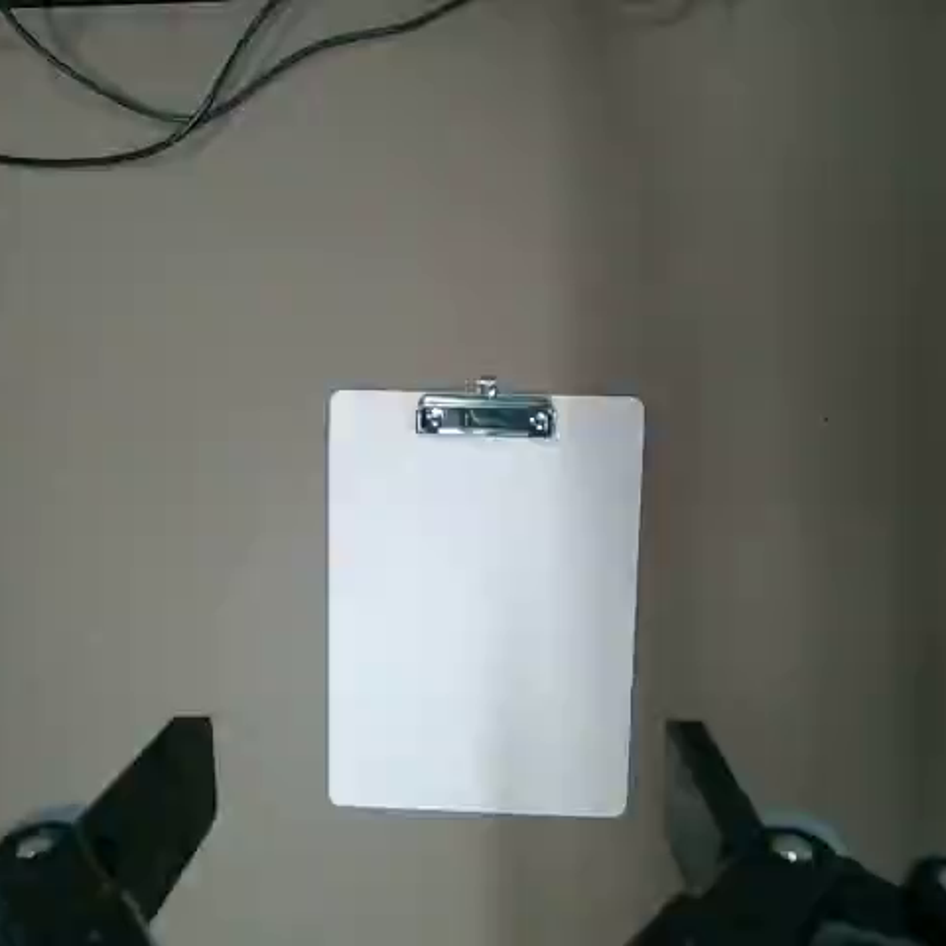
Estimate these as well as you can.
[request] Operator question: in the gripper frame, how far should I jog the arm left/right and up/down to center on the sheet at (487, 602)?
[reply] right by 0.4 cm, then down by 8.6 cm
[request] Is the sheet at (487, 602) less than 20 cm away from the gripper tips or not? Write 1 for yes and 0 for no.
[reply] 0
